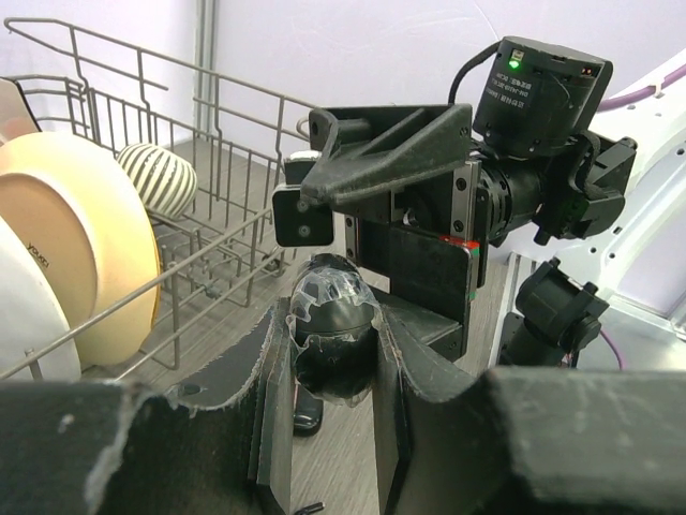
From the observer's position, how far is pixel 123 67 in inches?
28.12

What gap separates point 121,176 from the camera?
0.996ft

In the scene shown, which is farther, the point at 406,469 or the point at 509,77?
the point at 509,77

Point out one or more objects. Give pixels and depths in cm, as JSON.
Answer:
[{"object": "glossy black oval case", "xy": [334, 322], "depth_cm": 10.8}]

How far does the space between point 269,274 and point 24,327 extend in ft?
1.154

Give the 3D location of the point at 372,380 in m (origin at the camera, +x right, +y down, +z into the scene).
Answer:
(0.008, 0.033, 0.117)

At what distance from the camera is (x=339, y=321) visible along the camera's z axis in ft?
0.355

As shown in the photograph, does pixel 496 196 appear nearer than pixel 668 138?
Yes

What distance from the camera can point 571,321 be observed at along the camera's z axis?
0.446m

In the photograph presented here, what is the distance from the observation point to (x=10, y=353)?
25.4 centimetres

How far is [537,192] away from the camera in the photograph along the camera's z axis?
263 mm

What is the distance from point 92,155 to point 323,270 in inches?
10.68

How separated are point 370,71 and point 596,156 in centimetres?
56.9

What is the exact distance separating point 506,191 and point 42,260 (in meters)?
0.334

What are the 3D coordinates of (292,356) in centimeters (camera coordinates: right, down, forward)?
(-1.4, 2.6, 11.3)

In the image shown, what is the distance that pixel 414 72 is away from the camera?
0.724 metres

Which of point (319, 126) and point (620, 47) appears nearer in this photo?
point (319, 126)

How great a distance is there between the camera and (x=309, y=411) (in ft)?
1.306
